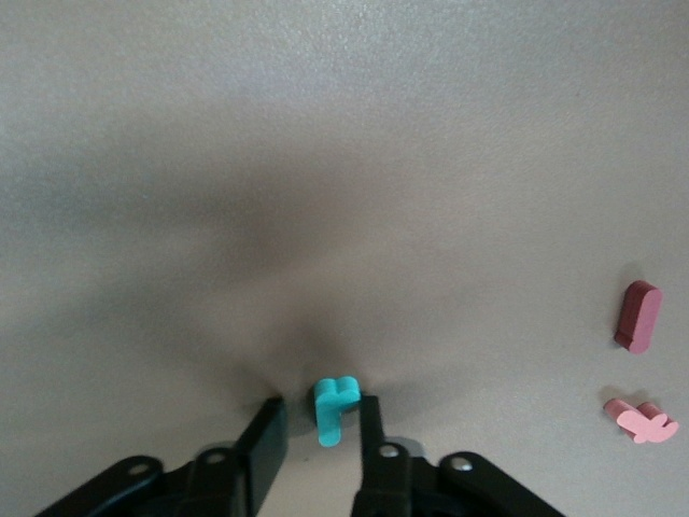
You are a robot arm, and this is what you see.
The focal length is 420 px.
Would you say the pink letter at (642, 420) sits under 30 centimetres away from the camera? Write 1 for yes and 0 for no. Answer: 1
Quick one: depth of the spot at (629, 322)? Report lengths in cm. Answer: 16 centimetres
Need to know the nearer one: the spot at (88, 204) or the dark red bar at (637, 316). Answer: the spot at (88, 204)
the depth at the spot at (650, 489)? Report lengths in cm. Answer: 21 centimetres
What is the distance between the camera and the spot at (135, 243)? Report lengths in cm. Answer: 12 centimetres
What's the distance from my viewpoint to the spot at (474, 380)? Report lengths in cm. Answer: 16 centimetres
